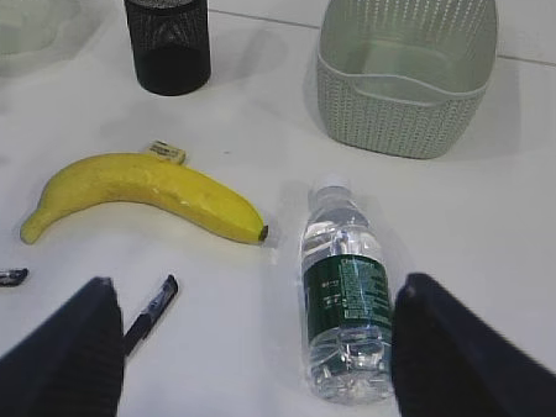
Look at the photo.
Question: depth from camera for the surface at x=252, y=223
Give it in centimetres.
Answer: Around 48.2 centimetres.

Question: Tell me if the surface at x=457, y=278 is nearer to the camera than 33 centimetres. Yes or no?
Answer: No.

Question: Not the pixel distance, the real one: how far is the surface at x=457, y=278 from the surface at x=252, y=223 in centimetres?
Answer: Around 16.6 centimetres.

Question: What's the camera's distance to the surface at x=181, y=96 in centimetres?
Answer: Around 61.6 centimetres.

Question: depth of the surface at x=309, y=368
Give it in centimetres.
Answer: Around 41.1 centimetres.

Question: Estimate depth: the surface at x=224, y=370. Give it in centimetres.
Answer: Around 43.0 centimetres.

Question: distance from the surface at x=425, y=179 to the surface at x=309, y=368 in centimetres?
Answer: Around 22.5 centimetres.

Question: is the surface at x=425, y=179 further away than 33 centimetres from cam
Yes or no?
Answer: Yes.

